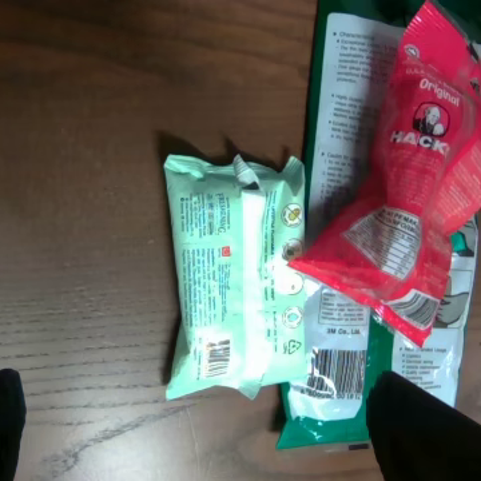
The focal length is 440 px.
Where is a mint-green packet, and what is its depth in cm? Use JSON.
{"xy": [235, 202], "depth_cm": 22.1}
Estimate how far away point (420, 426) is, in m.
0.075
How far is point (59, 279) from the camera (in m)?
0.227
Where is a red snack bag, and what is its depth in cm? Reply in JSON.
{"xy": [452, 146], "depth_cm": 21.3}
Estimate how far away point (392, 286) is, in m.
0.218
